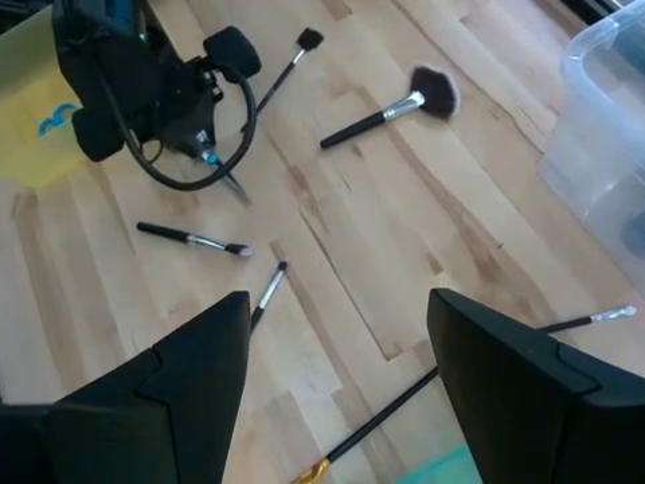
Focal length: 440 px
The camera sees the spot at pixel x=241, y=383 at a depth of 0.09 m.
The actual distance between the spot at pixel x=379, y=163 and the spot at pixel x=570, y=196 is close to 0.18 m.
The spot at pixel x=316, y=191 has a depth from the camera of 0.45 m.
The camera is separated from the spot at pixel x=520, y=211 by 0.41 m.
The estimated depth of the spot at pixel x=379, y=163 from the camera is 0.45 m.
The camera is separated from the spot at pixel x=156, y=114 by 0.36 m.
